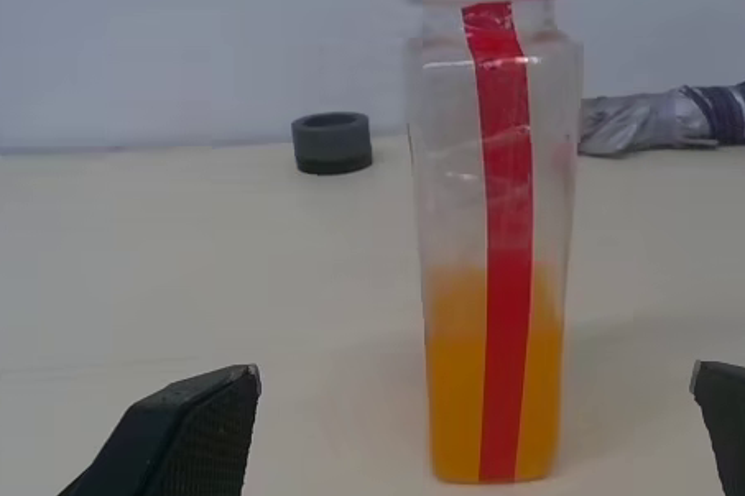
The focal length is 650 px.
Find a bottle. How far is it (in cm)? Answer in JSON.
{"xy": [494, 68], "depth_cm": 15.4}
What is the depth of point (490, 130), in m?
0.16
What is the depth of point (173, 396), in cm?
8.0
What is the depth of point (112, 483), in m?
0.07
